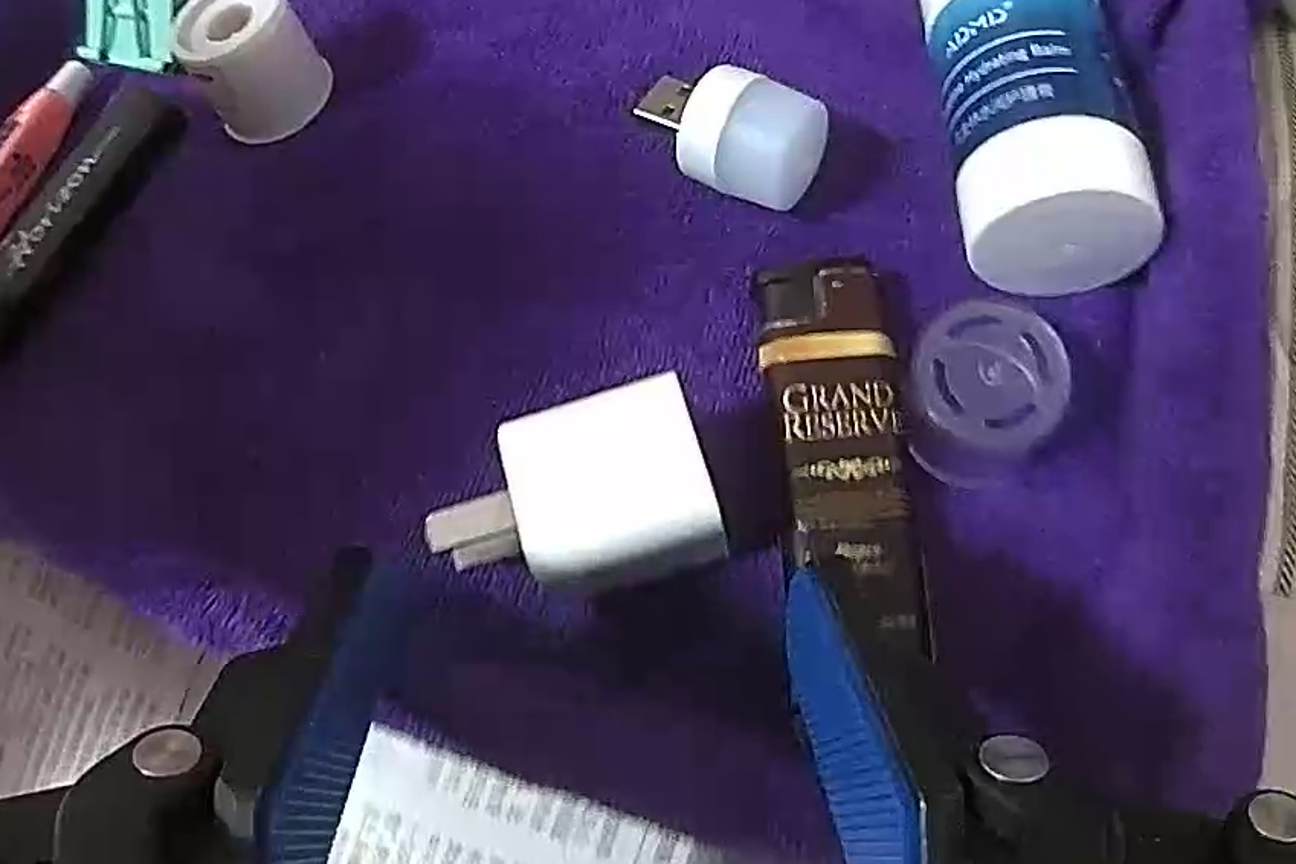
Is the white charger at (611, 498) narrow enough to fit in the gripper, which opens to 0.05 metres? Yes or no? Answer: yes
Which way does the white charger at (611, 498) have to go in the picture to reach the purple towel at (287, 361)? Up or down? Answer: up
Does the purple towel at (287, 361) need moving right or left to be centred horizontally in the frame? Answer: right
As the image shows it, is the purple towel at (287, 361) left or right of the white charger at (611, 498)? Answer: left
